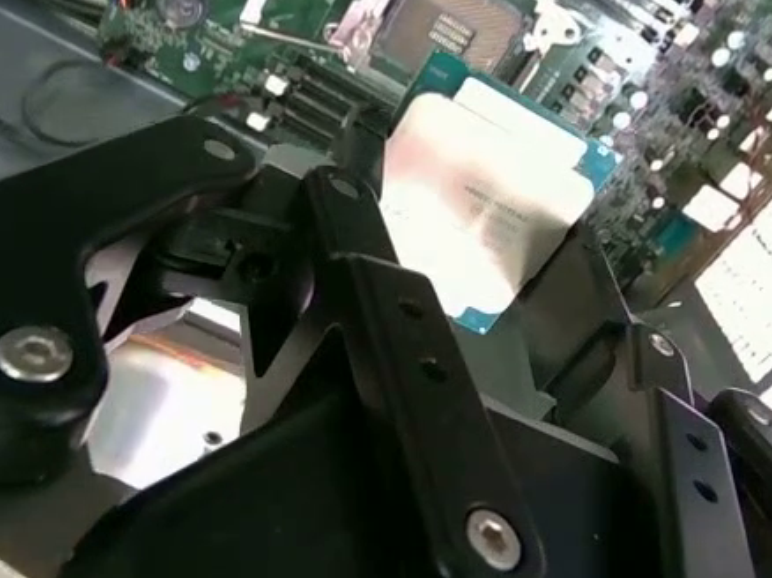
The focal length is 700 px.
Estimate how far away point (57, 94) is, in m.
0.310
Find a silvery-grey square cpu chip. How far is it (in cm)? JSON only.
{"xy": [482, 200], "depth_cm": 14.6}
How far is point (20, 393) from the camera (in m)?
0.062
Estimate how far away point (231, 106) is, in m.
0.347
